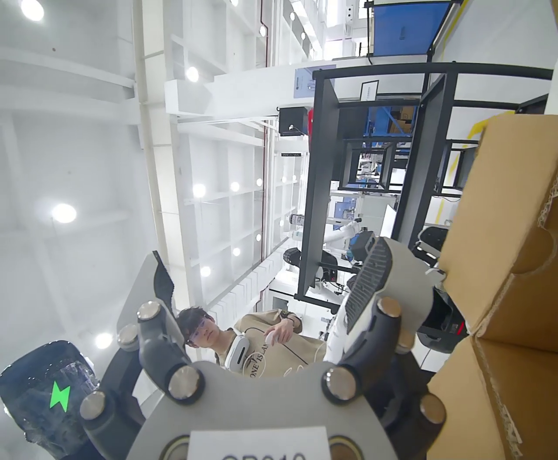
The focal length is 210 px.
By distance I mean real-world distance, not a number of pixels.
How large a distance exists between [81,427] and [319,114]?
898 mm

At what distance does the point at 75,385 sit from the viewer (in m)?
0.375

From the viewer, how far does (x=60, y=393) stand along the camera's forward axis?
349 mm

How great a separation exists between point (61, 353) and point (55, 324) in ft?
16.249

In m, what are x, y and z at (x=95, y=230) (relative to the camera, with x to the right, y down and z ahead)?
(-3.428, 0.126, 3.968)

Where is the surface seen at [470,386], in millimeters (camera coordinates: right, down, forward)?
(206, 170, 198)

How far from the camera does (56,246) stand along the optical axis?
3.434m

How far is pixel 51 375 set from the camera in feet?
1.183

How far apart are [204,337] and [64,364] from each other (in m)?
0.612

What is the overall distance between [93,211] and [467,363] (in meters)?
5.197

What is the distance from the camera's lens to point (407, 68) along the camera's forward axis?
50.6 centimetres

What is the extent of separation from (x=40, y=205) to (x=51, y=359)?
14.407 ft

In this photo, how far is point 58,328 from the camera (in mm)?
3595

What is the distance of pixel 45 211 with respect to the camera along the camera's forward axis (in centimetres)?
325.4

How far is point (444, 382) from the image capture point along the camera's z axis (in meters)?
0.250

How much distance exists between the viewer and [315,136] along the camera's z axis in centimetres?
64.7

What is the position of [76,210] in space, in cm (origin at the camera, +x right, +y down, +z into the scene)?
(-354.4, -24.5, 365.8)
